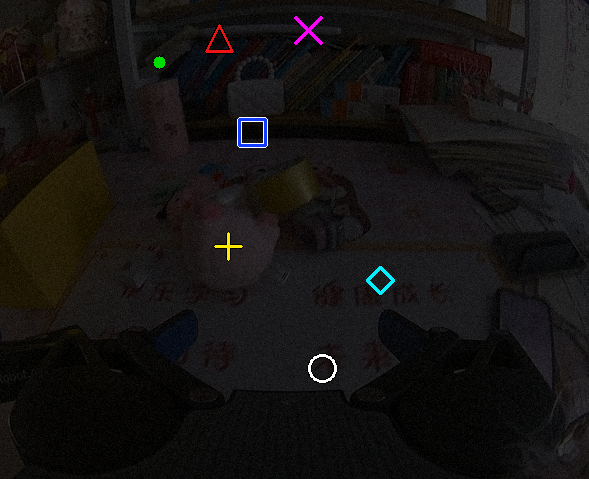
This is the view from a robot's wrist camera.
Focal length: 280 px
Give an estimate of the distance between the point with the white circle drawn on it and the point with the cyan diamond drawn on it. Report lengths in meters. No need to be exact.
0.11 m
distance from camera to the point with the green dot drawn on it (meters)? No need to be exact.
0.53 m
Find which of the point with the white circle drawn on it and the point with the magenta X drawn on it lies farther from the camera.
the point with the magenta X drawn on it
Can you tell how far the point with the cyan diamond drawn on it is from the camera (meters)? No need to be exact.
0.27 m
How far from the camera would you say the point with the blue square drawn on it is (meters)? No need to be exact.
0.62 m
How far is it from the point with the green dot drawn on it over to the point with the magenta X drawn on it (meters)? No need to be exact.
0.35 m
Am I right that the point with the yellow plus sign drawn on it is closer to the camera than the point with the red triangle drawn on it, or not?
yep
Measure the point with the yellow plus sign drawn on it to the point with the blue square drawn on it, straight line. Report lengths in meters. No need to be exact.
0.48 m
